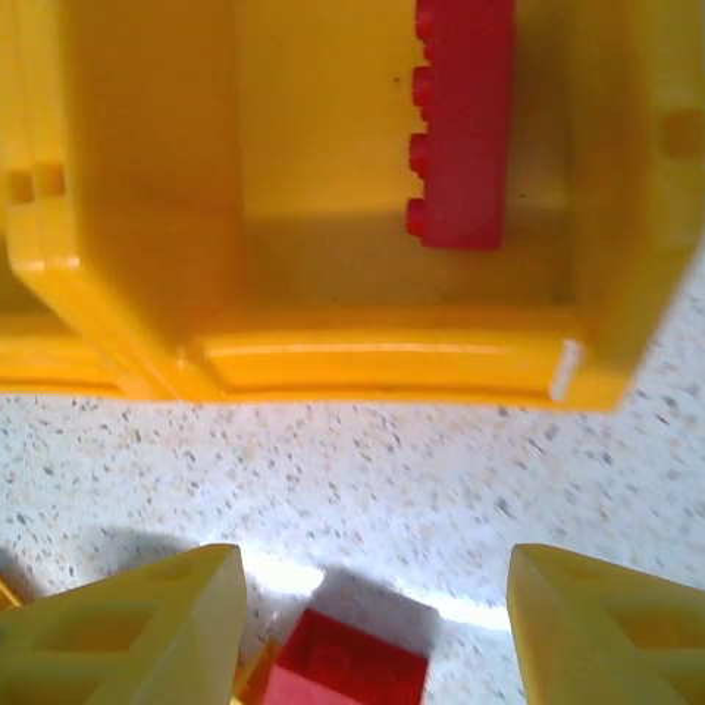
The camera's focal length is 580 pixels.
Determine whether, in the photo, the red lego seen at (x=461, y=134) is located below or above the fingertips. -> above
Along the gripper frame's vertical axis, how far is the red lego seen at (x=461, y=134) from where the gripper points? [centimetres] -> up by 6.0
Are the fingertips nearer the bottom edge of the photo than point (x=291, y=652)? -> no
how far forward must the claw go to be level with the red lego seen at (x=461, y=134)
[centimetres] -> 7.8
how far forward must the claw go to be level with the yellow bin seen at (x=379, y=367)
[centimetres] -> 6.0
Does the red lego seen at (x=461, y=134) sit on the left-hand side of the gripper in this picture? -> no
